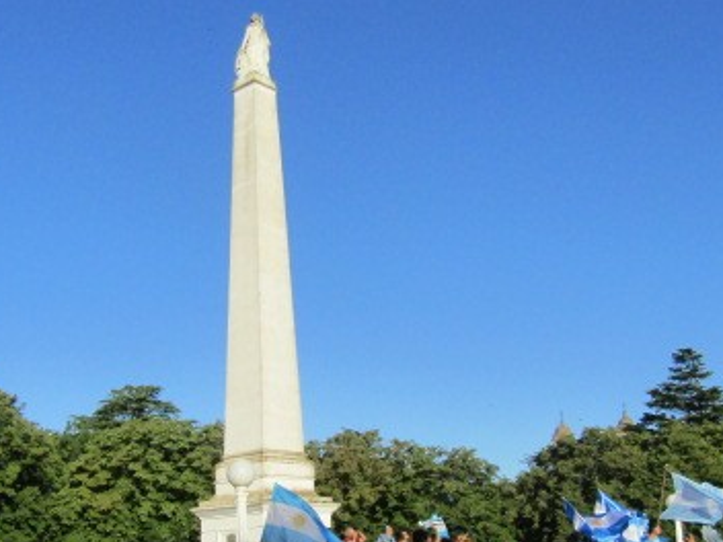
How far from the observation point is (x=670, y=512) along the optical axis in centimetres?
1972

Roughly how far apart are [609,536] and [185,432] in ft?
107

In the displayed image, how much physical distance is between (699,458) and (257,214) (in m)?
36.9

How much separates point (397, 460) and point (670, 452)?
1469 cm

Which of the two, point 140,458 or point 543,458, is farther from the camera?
point 543,458

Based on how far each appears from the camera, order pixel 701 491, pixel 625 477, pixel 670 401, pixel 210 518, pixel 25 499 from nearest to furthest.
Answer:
pixel 701 491 → pixel 210 518 → pixel 25 499 → pixel 625 477 → pixel 670 401

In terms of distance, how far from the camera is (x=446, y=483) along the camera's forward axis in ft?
186

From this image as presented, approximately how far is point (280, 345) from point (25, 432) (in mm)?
27754

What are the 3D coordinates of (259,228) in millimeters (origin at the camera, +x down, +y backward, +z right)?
(-980, -24378, -2424)

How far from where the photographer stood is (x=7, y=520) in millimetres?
44195

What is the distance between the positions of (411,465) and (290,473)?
3437 cm

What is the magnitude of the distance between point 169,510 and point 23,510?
6667mm

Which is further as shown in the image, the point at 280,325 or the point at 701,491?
the point at 280,325

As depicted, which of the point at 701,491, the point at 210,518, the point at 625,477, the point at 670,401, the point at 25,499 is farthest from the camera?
the point at 670,401

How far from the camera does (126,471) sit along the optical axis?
159ft

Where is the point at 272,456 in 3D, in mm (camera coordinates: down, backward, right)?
(4215, -22801, -2025)

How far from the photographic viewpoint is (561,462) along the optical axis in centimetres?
5616

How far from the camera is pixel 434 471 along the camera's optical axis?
56.6 m

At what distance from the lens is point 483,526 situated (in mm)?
55711

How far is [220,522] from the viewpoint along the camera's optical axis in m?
23.2

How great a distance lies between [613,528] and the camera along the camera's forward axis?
21.8 meters

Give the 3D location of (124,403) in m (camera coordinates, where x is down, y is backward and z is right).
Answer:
(8.58, -65.16, -15.36)

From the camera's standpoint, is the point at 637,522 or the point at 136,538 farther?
the point at 136,538
